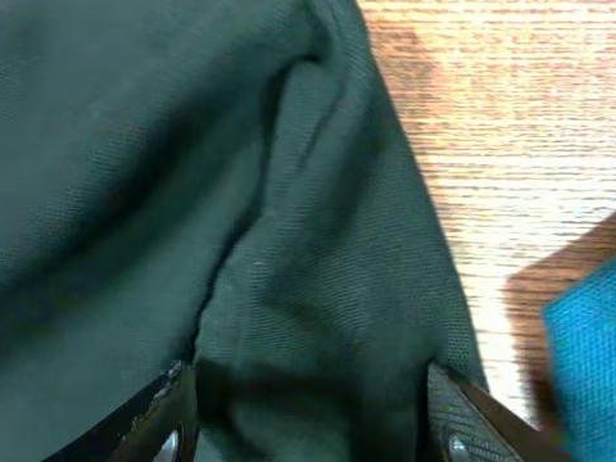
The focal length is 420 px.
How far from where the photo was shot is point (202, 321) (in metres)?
0.10

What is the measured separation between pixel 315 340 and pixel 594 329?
0.198 feet

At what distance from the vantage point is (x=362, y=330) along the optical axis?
0.308ft

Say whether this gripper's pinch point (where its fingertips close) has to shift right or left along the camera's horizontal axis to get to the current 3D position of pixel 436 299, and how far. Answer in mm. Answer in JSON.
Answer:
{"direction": "right", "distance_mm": 26}

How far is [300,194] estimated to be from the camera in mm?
96

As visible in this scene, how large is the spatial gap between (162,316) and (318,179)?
0.05 m

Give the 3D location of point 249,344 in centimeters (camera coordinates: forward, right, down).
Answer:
(9.9, -1.4, 2.7)

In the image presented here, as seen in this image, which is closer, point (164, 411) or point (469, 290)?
point (164, 411)

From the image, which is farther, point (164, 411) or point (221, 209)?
point (221, 209)

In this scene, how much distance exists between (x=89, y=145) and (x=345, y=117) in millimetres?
62

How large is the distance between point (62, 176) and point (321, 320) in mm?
72

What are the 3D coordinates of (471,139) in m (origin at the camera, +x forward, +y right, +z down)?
(0.100, 0.040, -0.022)

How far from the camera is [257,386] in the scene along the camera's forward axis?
0.324 ft

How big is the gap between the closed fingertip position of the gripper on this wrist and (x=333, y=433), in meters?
0.01

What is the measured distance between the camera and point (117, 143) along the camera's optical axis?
0.10 metres

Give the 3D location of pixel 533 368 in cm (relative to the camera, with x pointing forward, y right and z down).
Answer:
(9.9, 5.5, 3.4)

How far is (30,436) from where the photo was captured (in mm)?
108

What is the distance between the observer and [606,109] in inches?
3.81

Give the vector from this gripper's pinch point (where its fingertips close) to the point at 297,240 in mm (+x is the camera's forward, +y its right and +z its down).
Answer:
(2, -5, -32)

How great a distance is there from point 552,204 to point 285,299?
0.07 meters

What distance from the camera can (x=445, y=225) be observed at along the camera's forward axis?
101 mm

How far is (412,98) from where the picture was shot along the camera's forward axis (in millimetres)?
101

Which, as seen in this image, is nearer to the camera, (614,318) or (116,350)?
(614,318)
